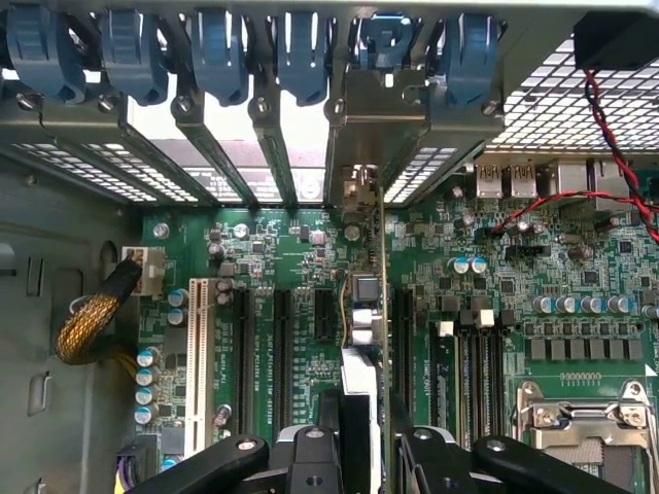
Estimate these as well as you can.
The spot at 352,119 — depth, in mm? Roughly 108 millimetres from the viewpoint.
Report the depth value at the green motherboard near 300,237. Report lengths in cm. It's about 22 centimetres away.
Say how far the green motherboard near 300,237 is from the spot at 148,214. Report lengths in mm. About 81 millimetres apart.
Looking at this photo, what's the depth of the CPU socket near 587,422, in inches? Close to 8 inches.
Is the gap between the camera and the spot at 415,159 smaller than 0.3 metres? yes
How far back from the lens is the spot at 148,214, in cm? Maybe 21 centimetres.
